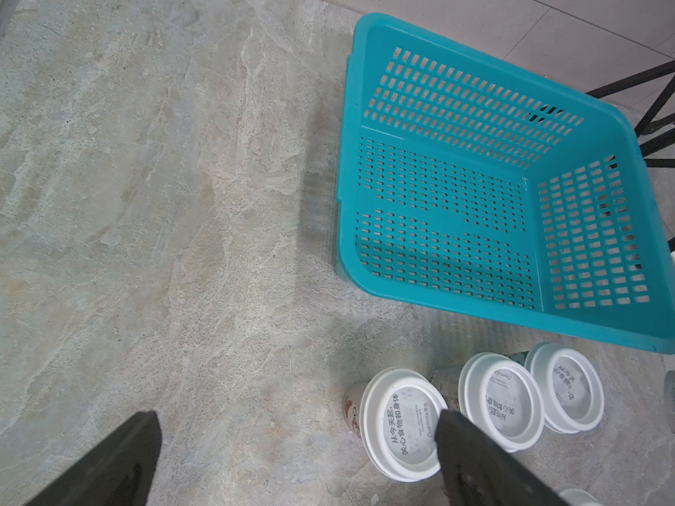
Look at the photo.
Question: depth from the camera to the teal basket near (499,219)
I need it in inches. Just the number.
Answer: 15.3

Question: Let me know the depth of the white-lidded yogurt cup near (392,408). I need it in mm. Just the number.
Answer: 222

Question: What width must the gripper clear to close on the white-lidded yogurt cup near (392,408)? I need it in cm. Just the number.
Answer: 6.9

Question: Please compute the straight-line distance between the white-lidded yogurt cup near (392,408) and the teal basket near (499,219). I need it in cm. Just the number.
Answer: 29.3

